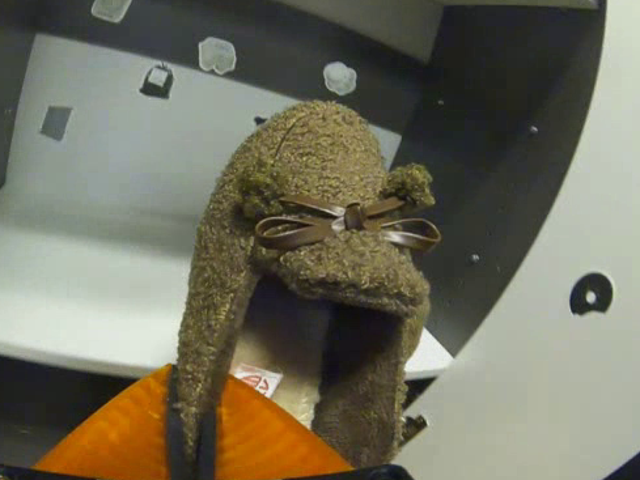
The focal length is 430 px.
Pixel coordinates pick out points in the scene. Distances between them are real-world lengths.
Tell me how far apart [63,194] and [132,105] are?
4.16 inches

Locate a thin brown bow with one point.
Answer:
(354, 219)

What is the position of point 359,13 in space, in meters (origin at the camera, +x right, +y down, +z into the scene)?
(0.050, -0.224, 0.326)

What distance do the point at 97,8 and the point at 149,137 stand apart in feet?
0.419

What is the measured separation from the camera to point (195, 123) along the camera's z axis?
31.7 cm

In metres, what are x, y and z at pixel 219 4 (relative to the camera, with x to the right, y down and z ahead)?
(-0.067, -0.206, 0.270)

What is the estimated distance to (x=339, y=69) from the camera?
35.0 centimetres

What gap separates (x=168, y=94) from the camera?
29.3 cm

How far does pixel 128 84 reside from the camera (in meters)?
0.274

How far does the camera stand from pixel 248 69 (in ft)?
1.024

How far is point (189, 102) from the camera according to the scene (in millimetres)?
305

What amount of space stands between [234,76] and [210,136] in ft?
0.201

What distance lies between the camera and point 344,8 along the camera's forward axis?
12.52 inches

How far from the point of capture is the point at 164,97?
0.962ft
